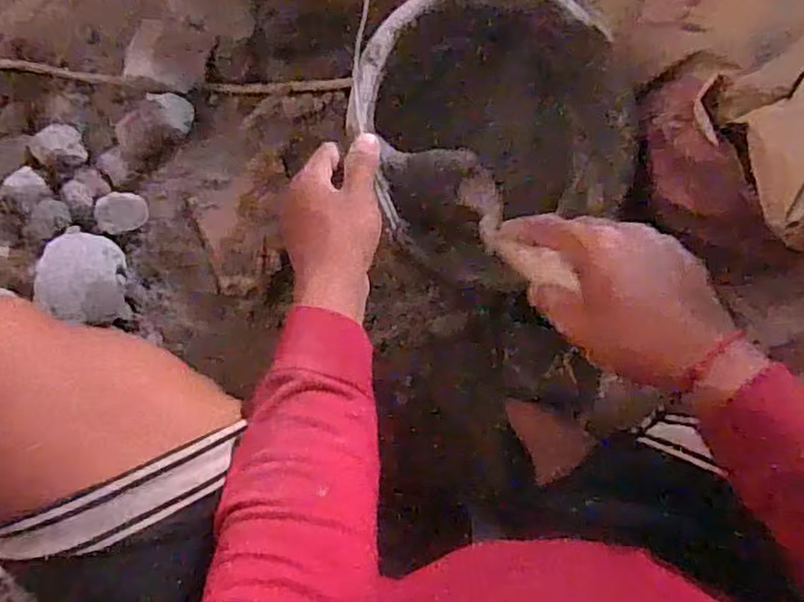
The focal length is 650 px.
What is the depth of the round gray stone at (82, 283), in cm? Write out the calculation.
Edge pixels: (32, 281), (128, 281)
Real span ≈ 9.7 cm
Span in pixels = 128 − 32 = 96 px
Distance from the camera = focal length × real span / span in pixels = 650 × 9.7 / 96 = 65.7 cm
